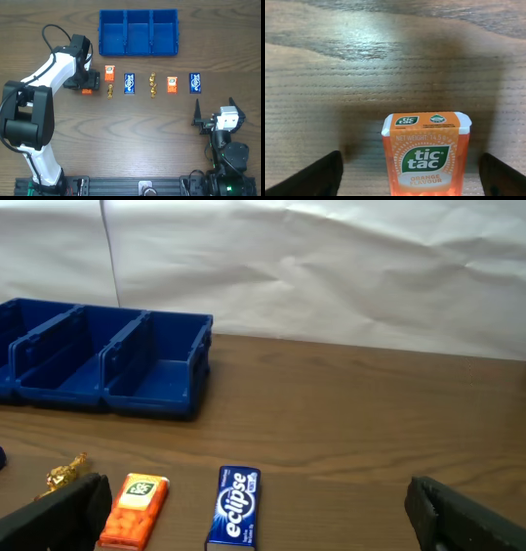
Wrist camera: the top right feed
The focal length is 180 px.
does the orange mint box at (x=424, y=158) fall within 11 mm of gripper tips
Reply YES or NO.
NO

